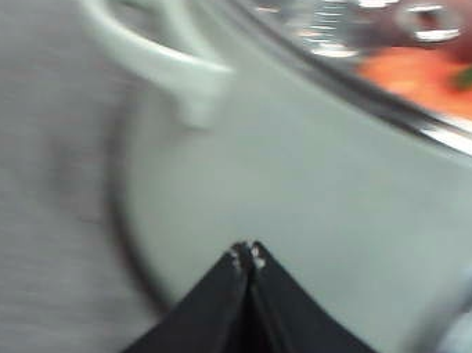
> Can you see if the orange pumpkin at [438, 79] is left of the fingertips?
No.
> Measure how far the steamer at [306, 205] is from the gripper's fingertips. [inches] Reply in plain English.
Around 2.3 inches to the steamer at [306, 205].
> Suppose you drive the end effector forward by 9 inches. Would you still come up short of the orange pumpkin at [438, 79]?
No.
